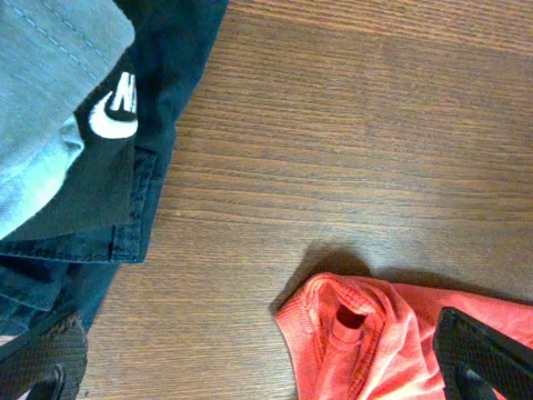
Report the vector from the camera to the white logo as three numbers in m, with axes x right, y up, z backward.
(-0.055, 0.026, -0.131)
